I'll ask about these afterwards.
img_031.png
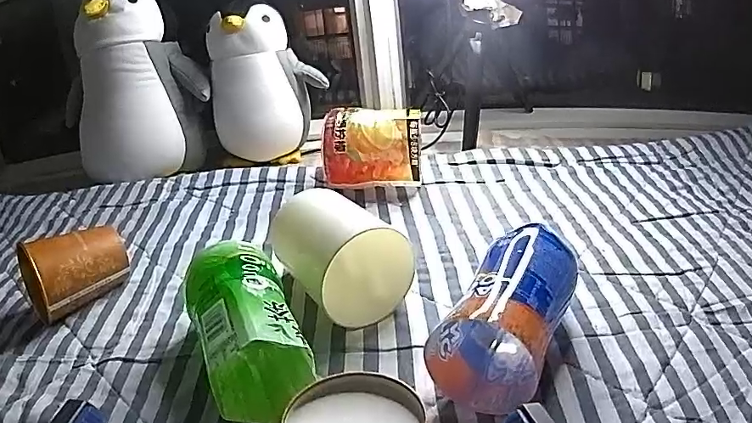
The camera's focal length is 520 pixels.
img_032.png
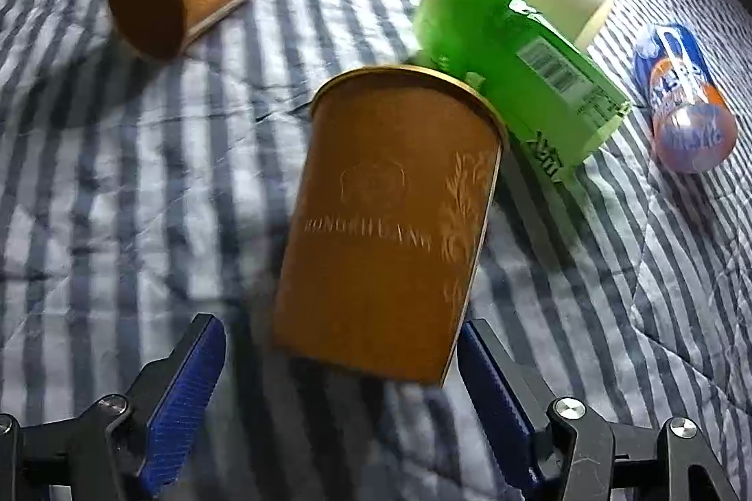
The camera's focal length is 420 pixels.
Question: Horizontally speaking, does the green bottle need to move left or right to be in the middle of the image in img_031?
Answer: right

